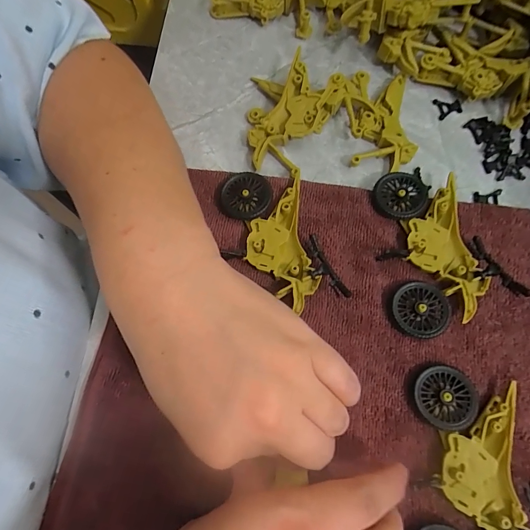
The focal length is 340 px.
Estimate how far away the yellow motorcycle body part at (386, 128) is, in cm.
27.7
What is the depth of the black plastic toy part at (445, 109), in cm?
28.9
